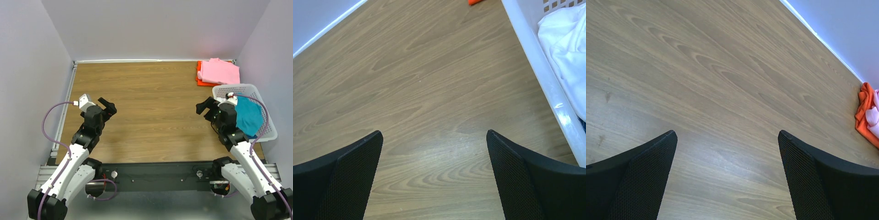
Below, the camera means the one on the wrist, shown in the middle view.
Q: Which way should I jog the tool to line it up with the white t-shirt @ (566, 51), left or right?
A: Should be right.
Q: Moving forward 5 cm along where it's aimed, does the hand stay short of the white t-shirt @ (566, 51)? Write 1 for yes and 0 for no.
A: 1
